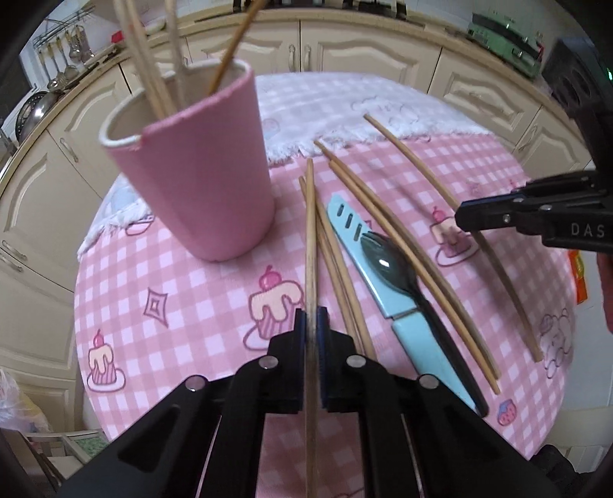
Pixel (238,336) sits 13.7 cm from the camera.
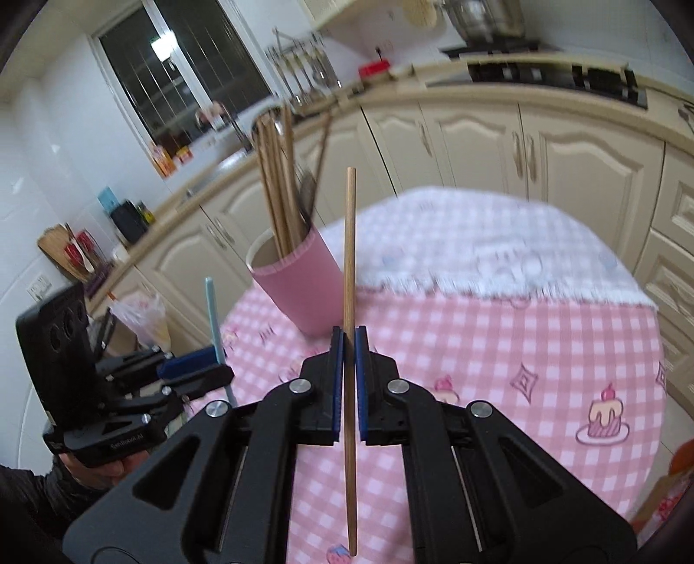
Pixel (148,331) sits 92.8 cm from the camera.
